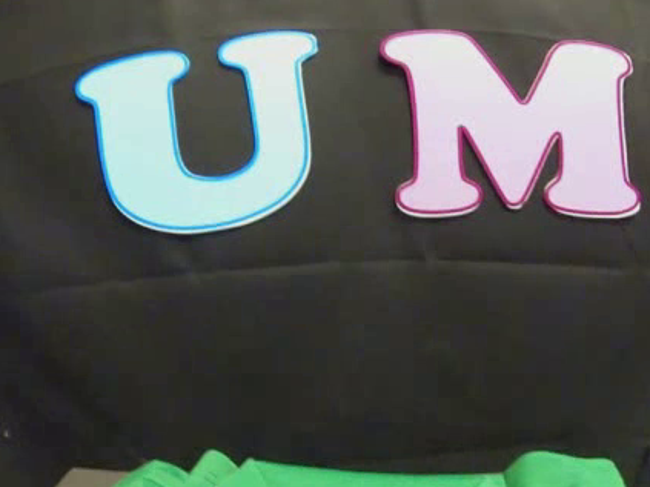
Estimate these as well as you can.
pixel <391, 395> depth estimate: 28 in
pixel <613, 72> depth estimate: 25 in
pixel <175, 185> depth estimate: 26 in
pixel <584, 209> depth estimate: 26 in
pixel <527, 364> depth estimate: 28 in
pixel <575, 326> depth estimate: 27 in
